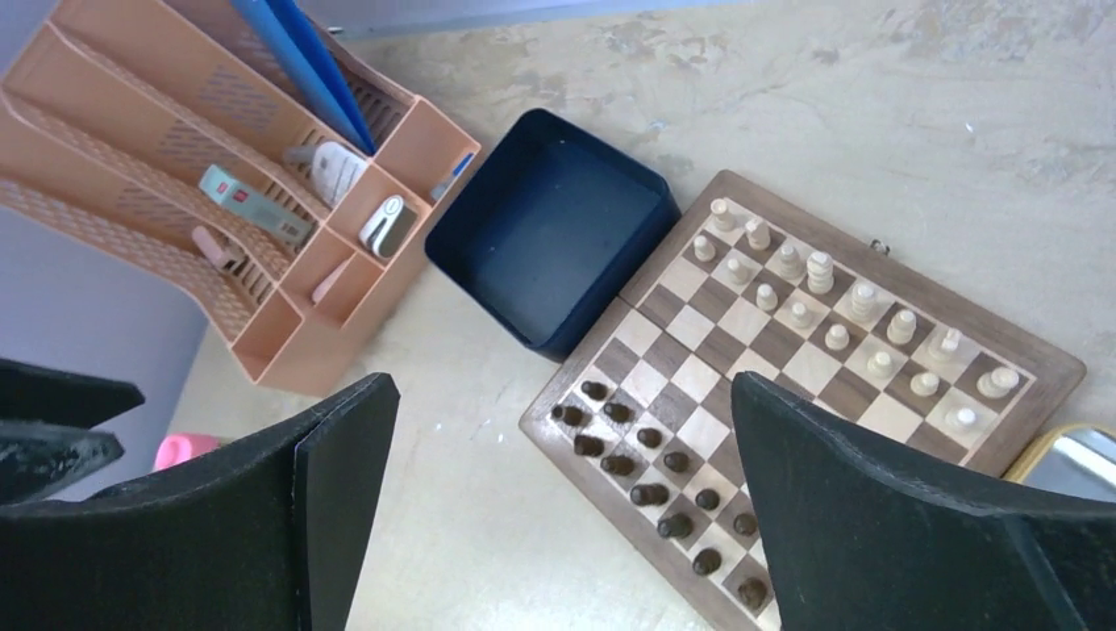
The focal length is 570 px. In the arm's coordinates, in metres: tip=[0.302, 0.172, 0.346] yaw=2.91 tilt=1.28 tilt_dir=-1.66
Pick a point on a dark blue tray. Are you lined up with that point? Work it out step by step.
Dark blue tray: pixel (559, 217)
Where the gripper would land if lowered vertically: (752, 481)
Error right in the image: about -0.156 m
Error up in the image: about 0.261 m
Image right, in the arm's axes = (cos(yaw), sin(yaw)) = (cos(2.91), sin(2.91)) = (-0.973, 0.230)
Image up, in the arm's axes = (-sin(yaw), cos(yaw)) = (-0.230, -0.973)
Move = error right * image right + error up * image up = -0.156 * (-0.973, 0.230) + 0.261 * (-0.230, -0.973) = (0.092, -0.290) m
Goal = tip + move = (0.302, 0.172) + (0.092, -0.290) = (0.394, -0.118) m
Distance to move = sqrt(0.092^2 + (-0.290)^2) = 0.304 m
Lined up (within 0.02 m)? 0.304 >= 0.02, so no
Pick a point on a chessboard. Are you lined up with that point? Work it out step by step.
Chessboard: pixel (966, 387)
Where the gripper would land if lowered vertically: (752, 481)
Error right in the image: about 0.148 m
Error up in the image: about 0.053 m
Image right, in the arm's axes = (cos(yaw), sin(yaw)) = (cos(2.91), sin(2.91)) = (-0.973, 0.230)
Image up, in the arm's axes = (-sin(yaw), cos(yaw)) = (-0.230, -0.973)
Move = error right * image right + error up * image up = 0.148 * (-0.973, 0.230) + 0.053 * (-0.230, -0.973) = (-0.156, -0.018) m
Goal = tip + move = (0.302, 0.172) + (-0.156, -0.018) = (0.146, 0.154) m
Distance to move = sqrt((-0.156)^2 + (-0.018)^2) = 0.157 m
Lined up (within 0.02 m)? 0.157 >= 0.02, so no
